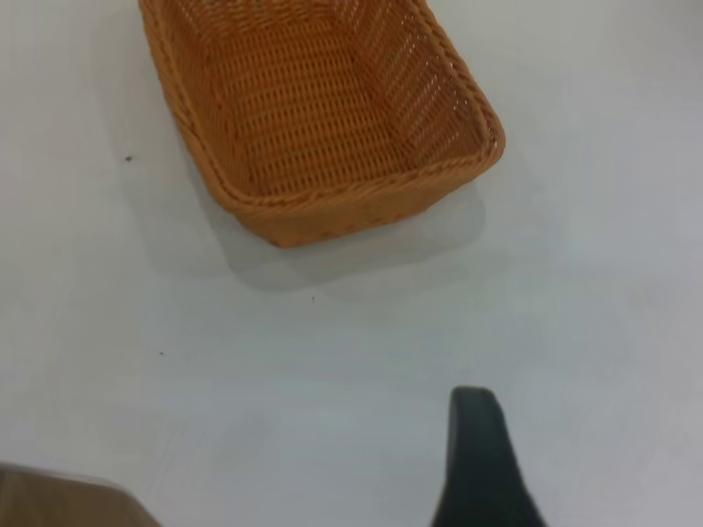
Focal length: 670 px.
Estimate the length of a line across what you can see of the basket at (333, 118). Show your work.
Physical span ≈ 20.0 cm
Edges: (183, 132), (462, 61)
Span in the image = √((462 - 183)² + (132 - 61)²) = 288 px
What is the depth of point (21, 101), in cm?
54.3
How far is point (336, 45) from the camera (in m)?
0.59
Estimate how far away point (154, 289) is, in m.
0.46
